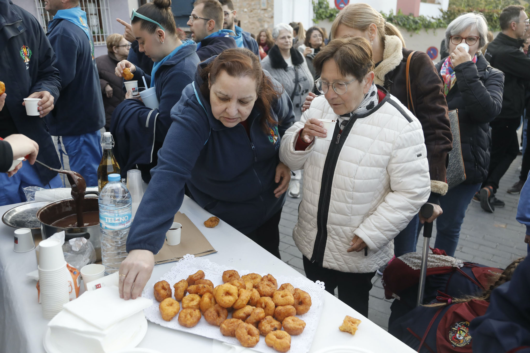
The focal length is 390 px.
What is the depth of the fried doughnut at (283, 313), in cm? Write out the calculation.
Edge pixels: (274, 313), (296, 313)
Real size: about 7.6 cm
Size in the image = 296 - 274 = 22 px
Distance = focal length * real size / size in the image = 390 * 7.6 / 22 = 134.7 cm
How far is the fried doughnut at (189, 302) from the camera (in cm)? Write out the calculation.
Edge pixels: (181, 301), (200, 301)
Real size: about 6.5 cm
Size in the image = 200 - 181 = 19 px
Distance = focal length * real size / size in the image = 390 * 6.5 / 19 = 133.4 cm
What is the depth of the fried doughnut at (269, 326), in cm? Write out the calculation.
Edge pixels: (259, 332), (281, 323)
Real size: about 7.7 cm
Size in the image = sqrt((281 - 259)^2 + (332 - 323)^2) = 24 px
Distance = focal length * real size / size in the image = 390 * 7.7 / 24 = 125.1 cm
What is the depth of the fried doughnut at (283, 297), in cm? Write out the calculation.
Edge pixels: (272, 298), (294, 298)
Real size: about 7.7 cm
Size in the image = 294 - 272 = 22 px
Distance = focal length * real size / size in the image = 390 * 7.7 / 22 = 136.5 cm
